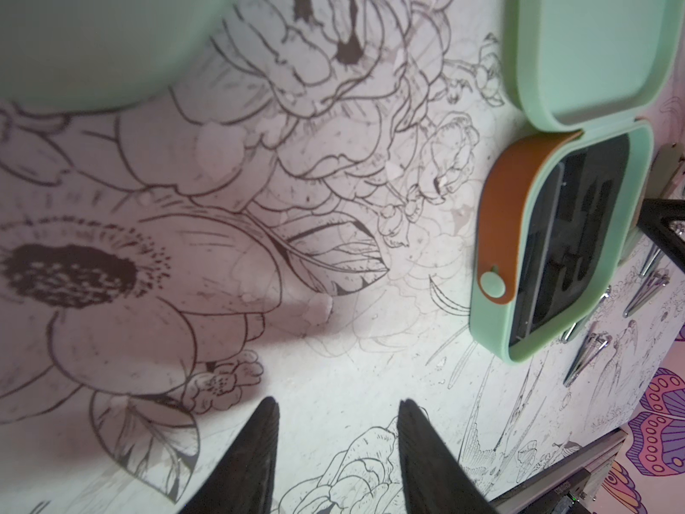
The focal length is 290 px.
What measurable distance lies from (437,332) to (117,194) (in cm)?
13.3

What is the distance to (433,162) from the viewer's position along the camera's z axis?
0.106 m

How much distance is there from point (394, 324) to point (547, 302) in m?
0.101

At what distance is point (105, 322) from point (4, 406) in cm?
2.8

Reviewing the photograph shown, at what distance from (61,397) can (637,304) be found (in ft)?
1.434

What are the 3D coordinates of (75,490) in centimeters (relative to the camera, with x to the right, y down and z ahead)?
(-7.6, 6.3, 8.2)

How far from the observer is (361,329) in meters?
0.117

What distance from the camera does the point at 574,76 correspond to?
114 millimetres

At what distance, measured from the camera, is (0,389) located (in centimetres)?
6.6

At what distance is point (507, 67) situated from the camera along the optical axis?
107mm

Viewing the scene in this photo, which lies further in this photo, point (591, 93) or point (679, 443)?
point (679, 443)

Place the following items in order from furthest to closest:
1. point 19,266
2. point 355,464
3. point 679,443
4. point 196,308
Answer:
1. point 679,443
2. point 355,464
3. point 196,308
4. point 19,266

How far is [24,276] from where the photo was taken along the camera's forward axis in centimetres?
6.2

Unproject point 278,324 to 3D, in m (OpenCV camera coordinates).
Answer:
(-0.022, 0.021, 0.097)

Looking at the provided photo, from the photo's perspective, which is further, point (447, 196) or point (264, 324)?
point (447, 196)

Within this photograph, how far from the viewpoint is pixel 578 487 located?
426 millimetres

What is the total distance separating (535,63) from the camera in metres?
0.096

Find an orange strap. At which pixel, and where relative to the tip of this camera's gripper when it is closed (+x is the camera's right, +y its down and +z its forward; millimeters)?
(516, 178), offset (69, -78, 17)
